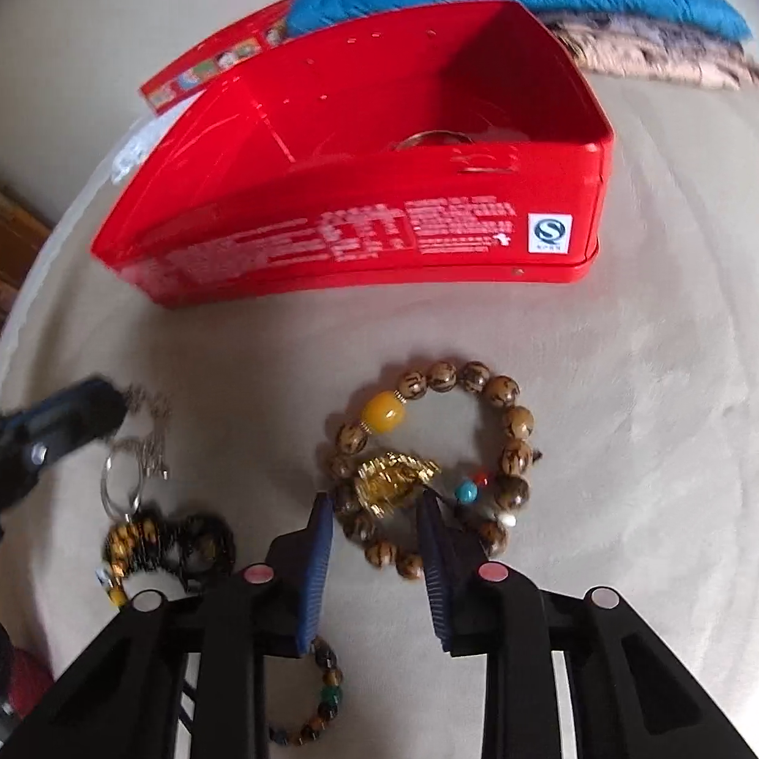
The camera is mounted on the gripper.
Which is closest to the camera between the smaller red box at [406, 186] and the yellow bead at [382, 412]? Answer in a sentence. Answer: In the comparison between the smaller red box at [406, 186] and the yellow bead at [382, 412], the closer to the camera is the smaller red box.
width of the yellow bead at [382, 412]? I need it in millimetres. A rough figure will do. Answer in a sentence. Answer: The span of the yellow bead at [382, 412] from edge to edge is 15 millimeters.
